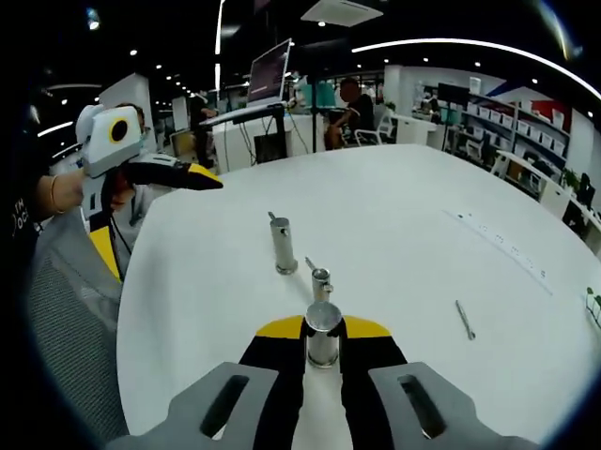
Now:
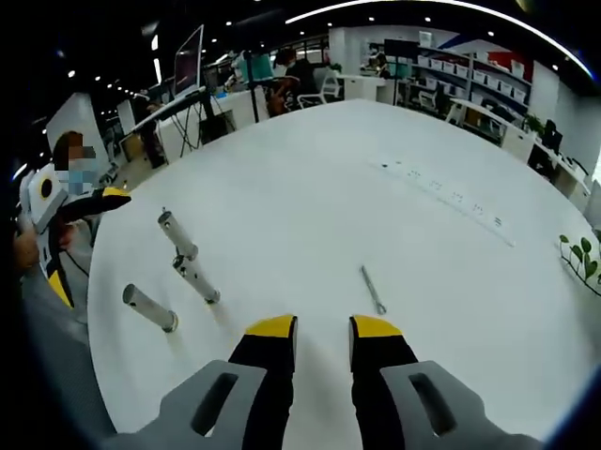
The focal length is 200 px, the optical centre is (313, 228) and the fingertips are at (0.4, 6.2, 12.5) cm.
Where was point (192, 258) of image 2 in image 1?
[290, 272]
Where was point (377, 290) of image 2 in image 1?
[468, 321]
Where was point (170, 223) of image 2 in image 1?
[287, 231]
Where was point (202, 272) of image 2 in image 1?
[305, 289]
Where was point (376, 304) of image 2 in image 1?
[469, 332]
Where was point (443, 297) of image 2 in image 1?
[508, 331]
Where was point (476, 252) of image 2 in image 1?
[528, 297]
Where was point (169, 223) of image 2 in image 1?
[286, 231]
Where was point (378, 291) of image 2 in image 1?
[469, 322]
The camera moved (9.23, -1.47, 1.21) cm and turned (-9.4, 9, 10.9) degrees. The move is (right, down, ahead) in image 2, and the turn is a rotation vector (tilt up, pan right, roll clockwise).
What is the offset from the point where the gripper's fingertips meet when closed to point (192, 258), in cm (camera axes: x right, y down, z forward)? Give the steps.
Same point in image 1: (290, 272)
Lens distortion: too large to triangulate
Depth ≈ 20.6 cm
Right of the camera ≈ -14.6 cm
Down from the camera ≈ 3.6 cm
Offset = (right, down, depth) - fingertips = (-14.6, 3.6, 20.6) - (0.4, 6.2, 12.5) = (-15.0, -2.6, 8.1) cm
Between the fingers? no
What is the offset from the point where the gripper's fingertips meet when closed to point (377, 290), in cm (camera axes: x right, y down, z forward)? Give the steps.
Same point in image 1: (468, 321)
Lens distortion: too large to triangulate
Depth ≈ 17.1 cm
Right of the camera ≈ 5.9 cm
Down from the camera ≈ 5.7 cm
Offset = (right, down, depth) - fingertips = (5.9, 5.7, 17.1) - (0.4, 6.2, 12.5) = (5.5, -0.5, 4.6) cm
Between the fingers? no
